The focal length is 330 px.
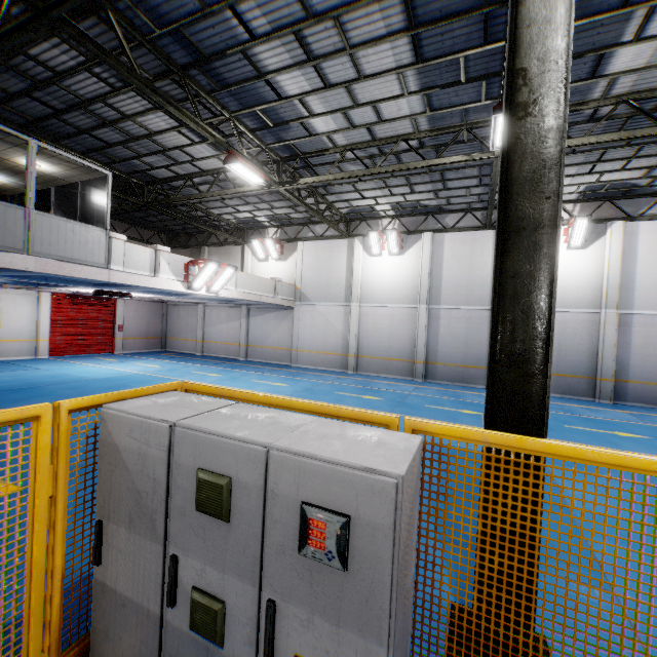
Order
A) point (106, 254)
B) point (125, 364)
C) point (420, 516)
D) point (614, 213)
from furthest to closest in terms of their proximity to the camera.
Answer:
point (125, 364) → point (614, 213) → point (106, 254) → point (420, 516)

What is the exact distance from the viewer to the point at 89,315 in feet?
69.1

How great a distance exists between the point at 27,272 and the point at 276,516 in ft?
36.3

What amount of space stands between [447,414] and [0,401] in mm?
13855

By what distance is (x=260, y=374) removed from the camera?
56.7ft

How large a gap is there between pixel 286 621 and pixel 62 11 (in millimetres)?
9203

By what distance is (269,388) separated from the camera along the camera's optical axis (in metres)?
13.8

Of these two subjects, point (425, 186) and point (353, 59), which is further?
point (425, 186)

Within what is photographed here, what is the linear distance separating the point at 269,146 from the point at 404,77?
537cm

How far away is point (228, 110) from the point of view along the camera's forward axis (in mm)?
10000

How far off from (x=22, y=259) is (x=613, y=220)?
70.8 feet

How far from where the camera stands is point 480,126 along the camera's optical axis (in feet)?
32.4

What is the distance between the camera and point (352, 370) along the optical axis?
19.2 meters

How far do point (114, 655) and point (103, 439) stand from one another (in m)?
1.40

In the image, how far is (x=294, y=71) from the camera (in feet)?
27.3

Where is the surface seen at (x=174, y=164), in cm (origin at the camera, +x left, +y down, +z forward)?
(644, -683, 1370)

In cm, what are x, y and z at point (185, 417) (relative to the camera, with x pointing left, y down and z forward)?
(91, 57, 209)

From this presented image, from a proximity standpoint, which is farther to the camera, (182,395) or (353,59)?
(353,59)

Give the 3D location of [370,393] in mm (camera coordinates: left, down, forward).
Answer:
(-1749, 2742, 13820)

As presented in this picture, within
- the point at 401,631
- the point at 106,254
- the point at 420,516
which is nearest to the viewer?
the point at 401,631

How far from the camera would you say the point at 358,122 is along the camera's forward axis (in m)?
10.3

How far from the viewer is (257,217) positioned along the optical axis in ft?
65.9

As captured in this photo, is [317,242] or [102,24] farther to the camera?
[317,242]
